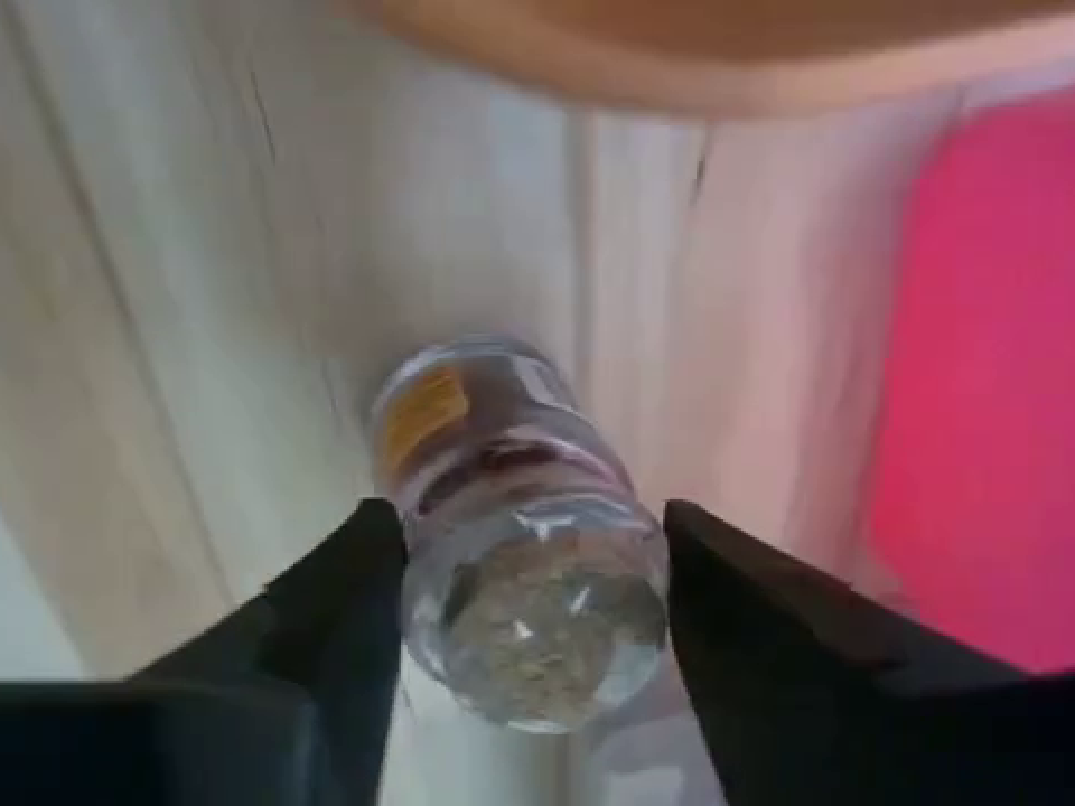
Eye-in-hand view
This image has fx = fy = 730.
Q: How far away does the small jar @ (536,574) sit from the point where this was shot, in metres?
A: 0.087
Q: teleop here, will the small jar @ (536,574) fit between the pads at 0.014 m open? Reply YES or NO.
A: NO
